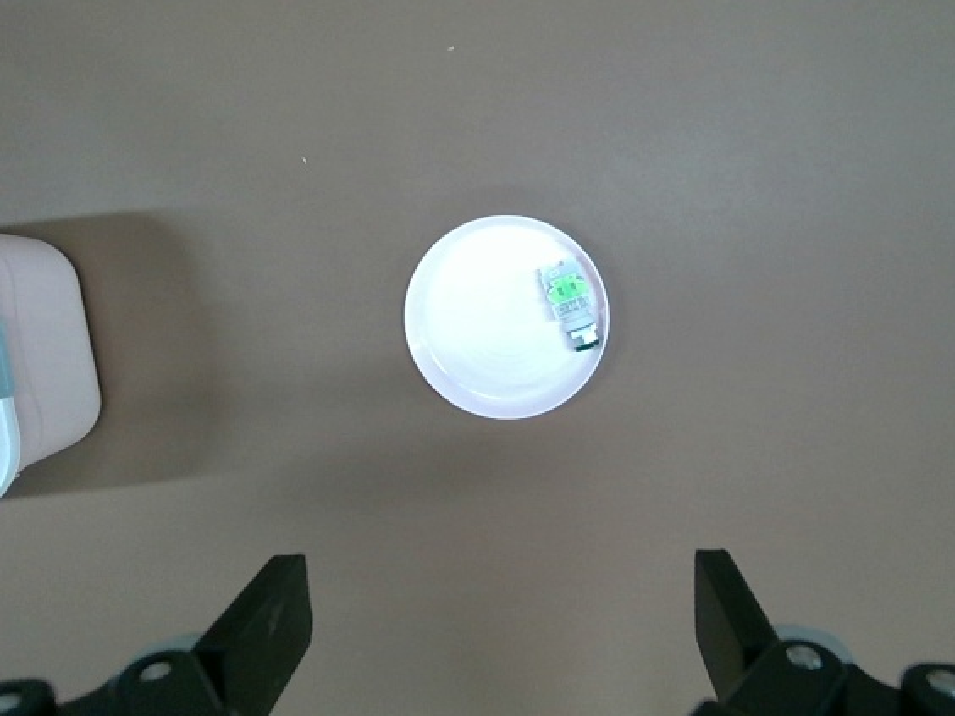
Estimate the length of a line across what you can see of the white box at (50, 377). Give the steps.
Real size ≈ 18.3 cm
Endpoints: (50, 246), (50, 454)
Size in pixels = 454 - 246 = 208 px
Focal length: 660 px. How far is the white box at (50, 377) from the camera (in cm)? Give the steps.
Depth = focal length · real size / size in pixels = 660 · 18.3 / 208 = 58.1 cm
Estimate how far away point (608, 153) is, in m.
0.591
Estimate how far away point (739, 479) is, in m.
0.618
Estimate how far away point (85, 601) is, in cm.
64.4
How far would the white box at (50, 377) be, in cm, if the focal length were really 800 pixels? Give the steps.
Depth = focal length · real size / size in pixels = 800 · 18.3 / 208 = 70.4 cm
